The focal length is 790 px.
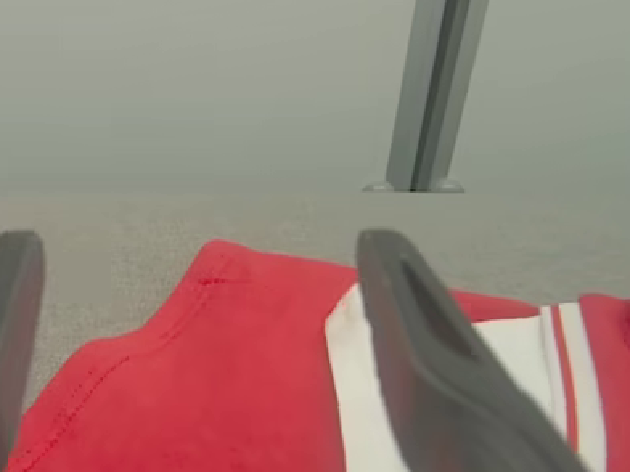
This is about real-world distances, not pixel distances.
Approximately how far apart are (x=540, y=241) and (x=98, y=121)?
0.440 m

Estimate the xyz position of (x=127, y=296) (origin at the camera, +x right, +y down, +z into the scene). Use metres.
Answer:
(-0.088, 0.029, 0.364)

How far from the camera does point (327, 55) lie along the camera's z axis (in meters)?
0.751

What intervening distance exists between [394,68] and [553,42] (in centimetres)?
15.8

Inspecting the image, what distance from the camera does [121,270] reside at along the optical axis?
0.387 meters

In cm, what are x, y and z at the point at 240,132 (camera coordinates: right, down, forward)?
(-7.5, -10.0, 76.9)

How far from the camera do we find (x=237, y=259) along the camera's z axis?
1.208 feet

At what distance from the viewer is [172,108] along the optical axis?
742mm

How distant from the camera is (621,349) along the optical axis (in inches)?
12.89

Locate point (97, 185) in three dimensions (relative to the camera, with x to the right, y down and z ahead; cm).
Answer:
(-21.6, -4.9, 76.2)

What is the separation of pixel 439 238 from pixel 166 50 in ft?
1.224

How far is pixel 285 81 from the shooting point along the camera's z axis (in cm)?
75.4

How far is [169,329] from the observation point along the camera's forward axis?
332 millimetres

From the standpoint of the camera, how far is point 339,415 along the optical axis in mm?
275

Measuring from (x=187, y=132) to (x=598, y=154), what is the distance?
433mm

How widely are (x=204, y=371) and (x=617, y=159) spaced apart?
0.683 meters

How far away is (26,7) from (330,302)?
0.474m

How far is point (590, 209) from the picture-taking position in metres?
0.522
